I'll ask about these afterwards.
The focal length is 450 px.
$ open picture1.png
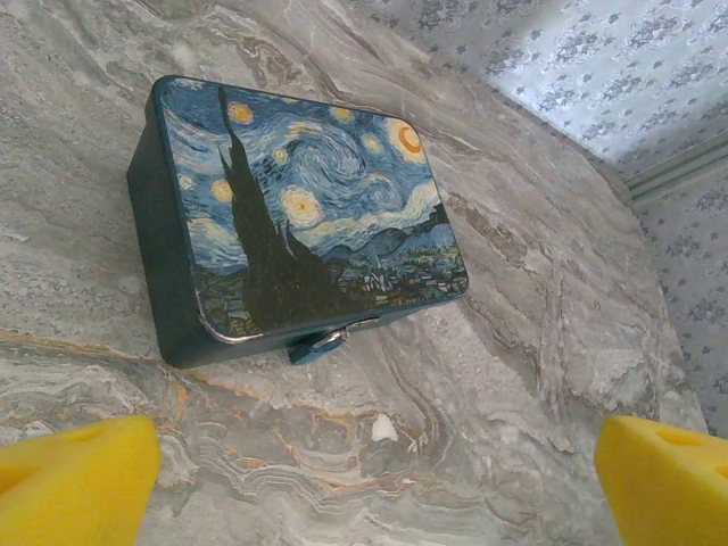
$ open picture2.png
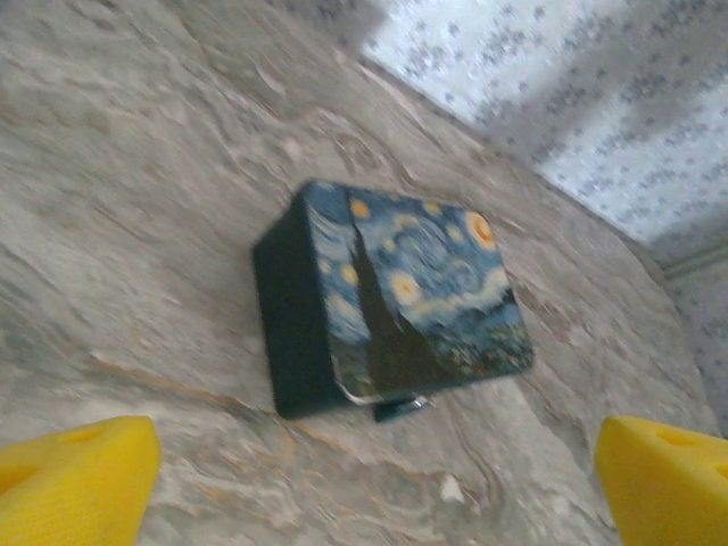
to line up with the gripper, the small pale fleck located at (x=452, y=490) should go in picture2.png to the left.
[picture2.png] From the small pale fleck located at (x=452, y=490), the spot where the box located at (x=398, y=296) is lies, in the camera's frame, 0.04 metres to the left, 0.15 metres up and 0.06 metres back.
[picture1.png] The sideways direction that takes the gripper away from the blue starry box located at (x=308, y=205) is right.
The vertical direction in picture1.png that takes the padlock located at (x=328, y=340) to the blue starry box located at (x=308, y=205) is up.
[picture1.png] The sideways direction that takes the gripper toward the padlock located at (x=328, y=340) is left.
